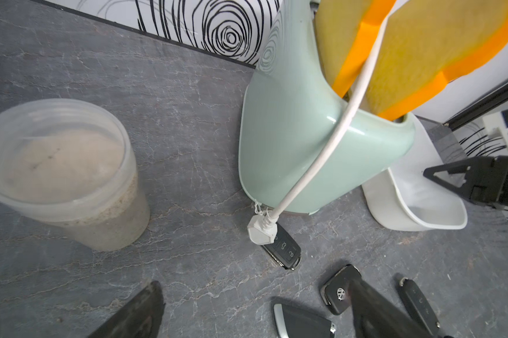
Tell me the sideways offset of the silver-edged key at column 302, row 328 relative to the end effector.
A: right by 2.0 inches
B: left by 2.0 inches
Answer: A
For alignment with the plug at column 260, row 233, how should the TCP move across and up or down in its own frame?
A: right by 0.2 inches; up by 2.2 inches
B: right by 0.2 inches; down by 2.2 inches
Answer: B
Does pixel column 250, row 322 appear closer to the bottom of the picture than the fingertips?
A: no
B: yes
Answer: B
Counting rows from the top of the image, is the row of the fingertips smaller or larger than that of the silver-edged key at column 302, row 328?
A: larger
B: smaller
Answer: B
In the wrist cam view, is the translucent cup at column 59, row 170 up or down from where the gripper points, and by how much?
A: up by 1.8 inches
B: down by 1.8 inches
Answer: A
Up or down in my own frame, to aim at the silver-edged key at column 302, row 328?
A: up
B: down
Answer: B
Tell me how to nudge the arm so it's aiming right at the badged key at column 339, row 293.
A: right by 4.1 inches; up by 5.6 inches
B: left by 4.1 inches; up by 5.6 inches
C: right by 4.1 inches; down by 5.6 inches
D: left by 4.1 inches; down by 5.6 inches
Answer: C
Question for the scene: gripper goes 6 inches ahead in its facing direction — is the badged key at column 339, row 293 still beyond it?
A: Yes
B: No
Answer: B
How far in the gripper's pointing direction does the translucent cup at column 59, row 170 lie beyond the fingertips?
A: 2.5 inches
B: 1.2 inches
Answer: B
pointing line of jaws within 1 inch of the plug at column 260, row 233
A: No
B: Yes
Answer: A
